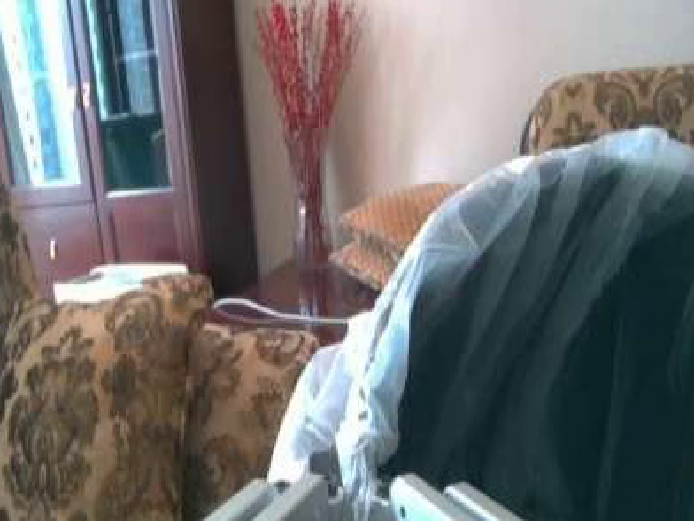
Depth to the point at 215,482, please. Answer in centimeters. Around 86 centimeters.
Quick sanity check: the point at 254,243 more than 100 centimeters out from the camera? True or false? True.
Depth of the point at 445,179 from the viewer (centimeters)? About 214 centimeters from the camera.
From this vantage point, how far off is the point at 96,93 (centimeters)? 216 centimeters.
